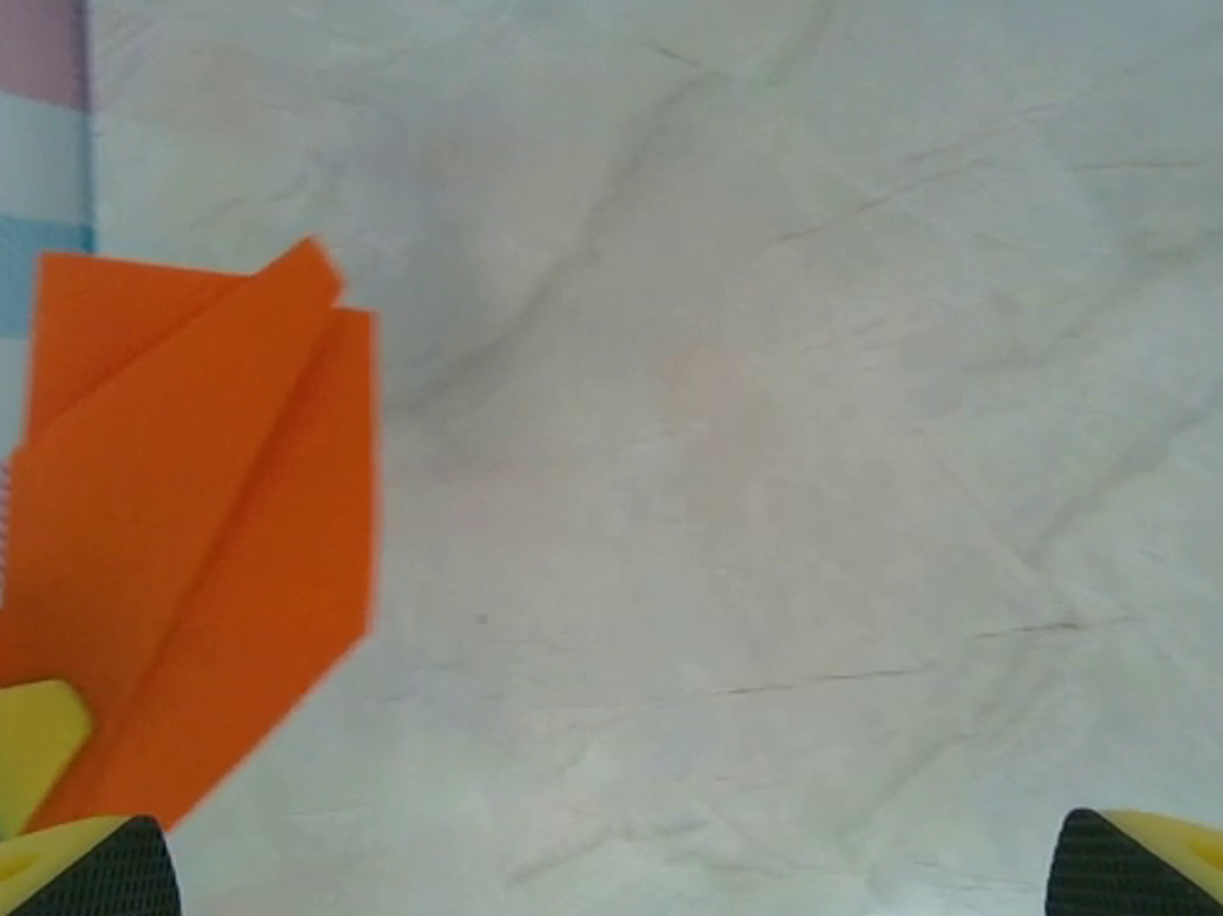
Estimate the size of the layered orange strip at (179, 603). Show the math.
True size ≈ 14.4 cm
Edges: (179, 271), (179, 818)
Apparent size = 818 - 271 = 547 px
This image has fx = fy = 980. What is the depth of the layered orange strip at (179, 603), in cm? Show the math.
Distance = focal length * true size / apparent size = 980 * 14.4 / 547 = 25.8 cm
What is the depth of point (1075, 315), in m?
0.215
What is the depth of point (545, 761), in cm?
34.6
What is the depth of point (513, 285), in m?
0.351
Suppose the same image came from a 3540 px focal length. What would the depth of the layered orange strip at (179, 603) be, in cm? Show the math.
Distance = focal length * true size / apparent size = 3540 * 14.4 / 547 = 93.2 cm
